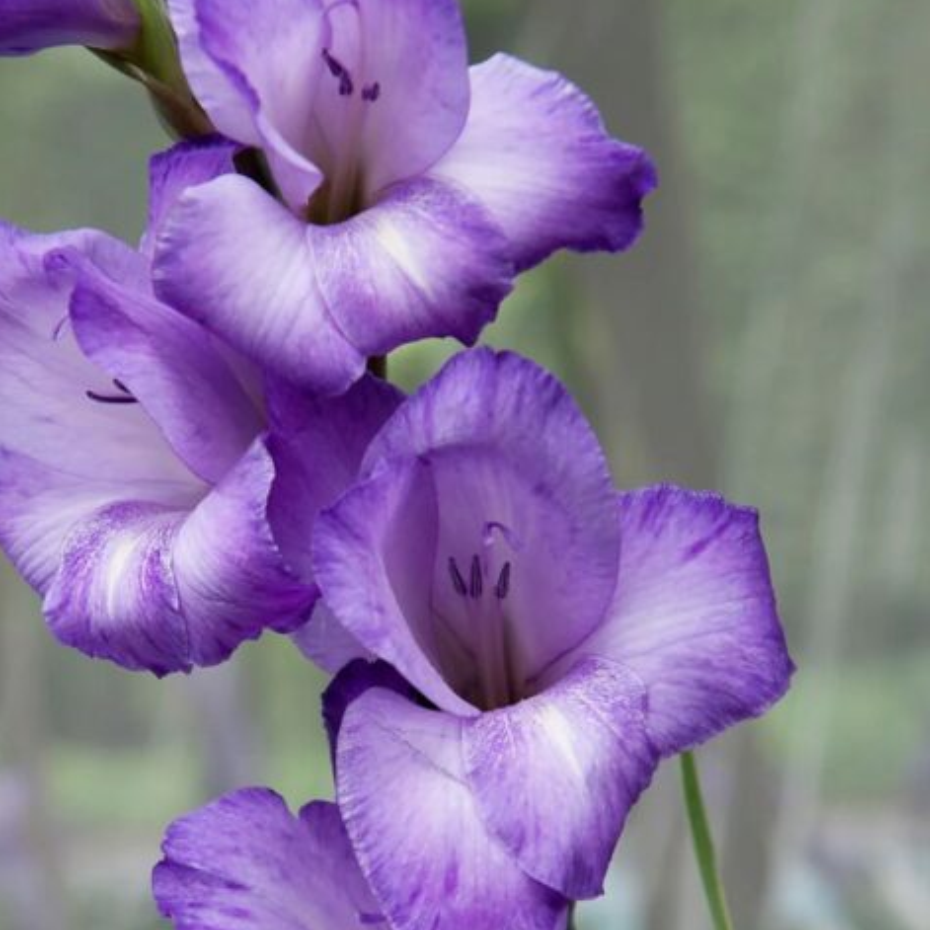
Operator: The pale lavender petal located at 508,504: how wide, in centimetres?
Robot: 5.8 cm
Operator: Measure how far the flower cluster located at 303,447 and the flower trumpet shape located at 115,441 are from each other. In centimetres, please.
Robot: 6.5 cm
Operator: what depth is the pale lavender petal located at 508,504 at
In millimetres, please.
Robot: 547 mm
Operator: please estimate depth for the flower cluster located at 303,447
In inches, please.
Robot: 20.8 in
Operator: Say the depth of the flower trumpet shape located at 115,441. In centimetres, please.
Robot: 58.0 cm
